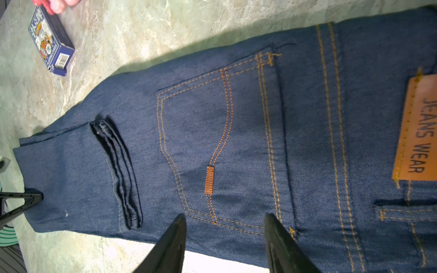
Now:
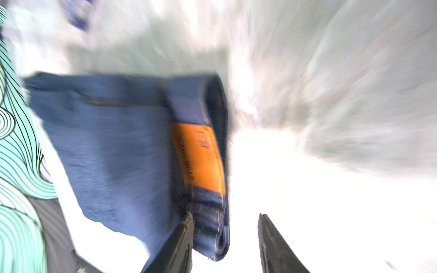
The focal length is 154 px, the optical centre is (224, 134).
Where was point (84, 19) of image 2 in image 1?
[62, 67]
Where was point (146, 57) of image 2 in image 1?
hidden
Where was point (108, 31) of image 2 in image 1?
[84, 75]
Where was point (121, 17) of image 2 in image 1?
[95, 65]
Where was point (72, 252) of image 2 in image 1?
out of view
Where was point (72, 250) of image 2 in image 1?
out of view
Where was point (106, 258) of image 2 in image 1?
out of view
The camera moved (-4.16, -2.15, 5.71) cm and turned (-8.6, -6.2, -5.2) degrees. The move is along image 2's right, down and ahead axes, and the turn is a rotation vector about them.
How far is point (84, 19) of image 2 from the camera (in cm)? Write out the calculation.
Match in image 1: (62, 67)
Lens distortion: small, but non-square pixels can throw off triangulation
Depth ≈ 22.1 cm
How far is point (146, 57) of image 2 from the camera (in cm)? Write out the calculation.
Match in image 1: hidden, so can't triangulate
Depth ≈ 18.4 cm
